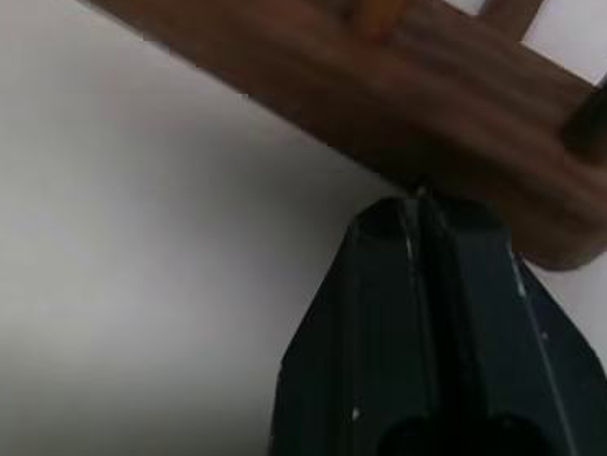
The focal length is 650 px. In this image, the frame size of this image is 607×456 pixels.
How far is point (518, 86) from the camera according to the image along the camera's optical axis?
102 mm

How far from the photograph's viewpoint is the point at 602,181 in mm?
97

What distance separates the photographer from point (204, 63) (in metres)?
0.107

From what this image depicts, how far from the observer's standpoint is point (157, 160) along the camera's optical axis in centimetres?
10.3

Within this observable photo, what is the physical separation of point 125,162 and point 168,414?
38mm

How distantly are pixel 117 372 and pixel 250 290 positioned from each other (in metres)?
0.021

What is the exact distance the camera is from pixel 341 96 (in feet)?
0.338

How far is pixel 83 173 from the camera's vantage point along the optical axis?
10.1 centimetres

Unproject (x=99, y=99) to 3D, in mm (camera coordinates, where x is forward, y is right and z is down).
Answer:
(106, -33, -21)

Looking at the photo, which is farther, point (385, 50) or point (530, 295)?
point (385, 50)

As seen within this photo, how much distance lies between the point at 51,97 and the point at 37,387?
0.045 m

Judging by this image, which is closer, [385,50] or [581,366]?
[581,366]

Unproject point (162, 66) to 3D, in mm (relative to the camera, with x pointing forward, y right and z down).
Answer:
(108, -23, -27)

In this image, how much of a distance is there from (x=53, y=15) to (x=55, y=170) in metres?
0.030

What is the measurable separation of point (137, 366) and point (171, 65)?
0.160 ft

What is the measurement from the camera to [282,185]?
10.2 centimetres

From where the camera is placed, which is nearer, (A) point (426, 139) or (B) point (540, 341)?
(B) point (540, 341)

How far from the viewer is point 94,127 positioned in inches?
4.09

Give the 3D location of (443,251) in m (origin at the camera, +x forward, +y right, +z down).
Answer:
(0.072, 0.016, 0.003)

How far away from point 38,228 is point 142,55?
3.3 cm

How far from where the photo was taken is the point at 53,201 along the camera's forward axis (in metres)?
0.098
